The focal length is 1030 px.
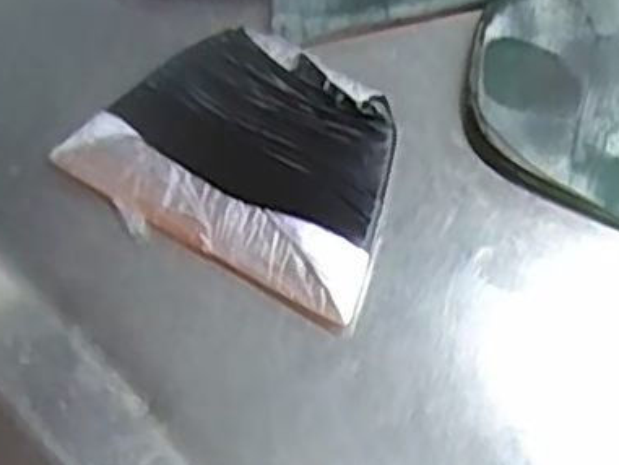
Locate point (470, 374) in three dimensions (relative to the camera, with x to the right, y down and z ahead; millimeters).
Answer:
(40, 35, 252)

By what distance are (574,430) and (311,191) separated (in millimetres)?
90

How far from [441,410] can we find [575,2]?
117 millimetres

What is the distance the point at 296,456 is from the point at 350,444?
0.043ft

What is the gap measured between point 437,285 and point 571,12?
84mm

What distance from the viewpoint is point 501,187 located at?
26.9 cm

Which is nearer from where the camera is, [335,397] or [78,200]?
[335,397]

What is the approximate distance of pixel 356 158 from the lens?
0.272m

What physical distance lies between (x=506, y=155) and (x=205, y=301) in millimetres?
86

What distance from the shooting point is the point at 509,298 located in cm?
25.8

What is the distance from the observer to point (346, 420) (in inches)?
9.82

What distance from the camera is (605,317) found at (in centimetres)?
25.7

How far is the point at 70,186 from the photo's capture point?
278 millimetres

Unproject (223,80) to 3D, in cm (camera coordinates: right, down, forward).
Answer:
(-2.2, -3.9, 27.6)

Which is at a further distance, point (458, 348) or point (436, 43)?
point (436, 43)

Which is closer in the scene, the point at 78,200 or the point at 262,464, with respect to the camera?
the point at 262,464

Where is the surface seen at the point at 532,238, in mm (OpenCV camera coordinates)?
(57, 1, 263)

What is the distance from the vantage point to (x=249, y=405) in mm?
254

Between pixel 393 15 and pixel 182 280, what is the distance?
0.310 ft

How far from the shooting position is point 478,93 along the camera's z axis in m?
0.272

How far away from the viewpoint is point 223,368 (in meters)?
0.259
